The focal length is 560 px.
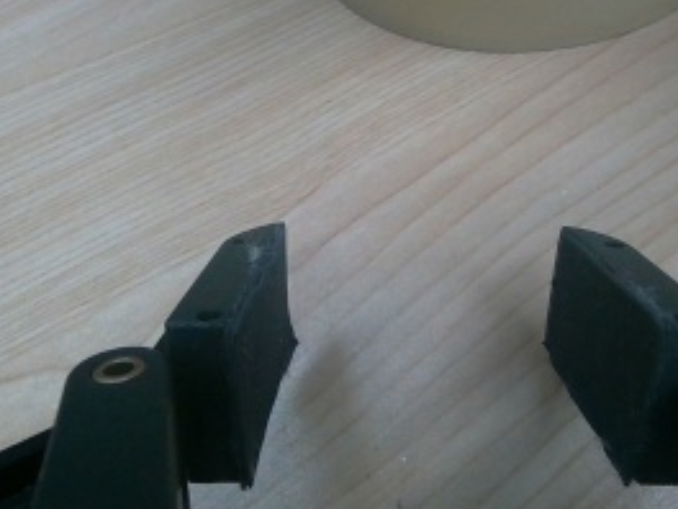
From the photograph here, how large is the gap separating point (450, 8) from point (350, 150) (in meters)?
0.04

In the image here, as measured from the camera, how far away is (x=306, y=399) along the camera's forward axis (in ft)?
0.37

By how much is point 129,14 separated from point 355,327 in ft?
0.44

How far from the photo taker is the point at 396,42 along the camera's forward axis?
158 mm

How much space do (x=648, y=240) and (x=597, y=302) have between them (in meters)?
0.05

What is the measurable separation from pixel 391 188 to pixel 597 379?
0.225 ft

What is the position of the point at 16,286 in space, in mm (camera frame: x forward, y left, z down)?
(140, 79, 8)

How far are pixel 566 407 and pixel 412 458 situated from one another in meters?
0.03

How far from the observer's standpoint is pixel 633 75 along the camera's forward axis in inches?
5.44

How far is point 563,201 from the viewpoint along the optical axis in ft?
0.41

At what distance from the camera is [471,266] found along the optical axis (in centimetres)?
12.1

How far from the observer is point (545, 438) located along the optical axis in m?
0.10

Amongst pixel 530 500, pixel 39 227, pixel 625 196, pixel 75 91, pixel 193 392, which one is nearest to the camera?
pixel 193 392

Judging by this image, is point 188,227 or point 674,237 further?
point 188,227

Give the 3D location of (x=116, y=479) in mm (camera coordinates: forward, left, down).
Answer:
(53, 21, 21)

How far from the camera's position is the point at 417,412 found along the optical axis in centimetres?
10.9

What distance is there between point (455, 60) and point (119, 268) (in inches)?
4.05

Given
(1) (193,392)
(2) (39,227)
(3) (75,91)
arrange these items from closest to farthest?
(1) (193,392) < (2) (39,227) < (3) (75,91)

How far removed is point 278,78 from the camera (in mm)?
159

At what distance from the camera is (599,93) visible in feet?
0.45

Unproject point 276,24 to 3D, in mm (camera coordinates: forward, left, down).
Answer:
(170, 19, -70)

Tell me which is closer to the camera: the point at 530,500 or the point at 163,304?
the point at 530,500

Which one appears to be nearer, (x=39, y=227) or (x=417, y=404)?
(x=417, y=404)
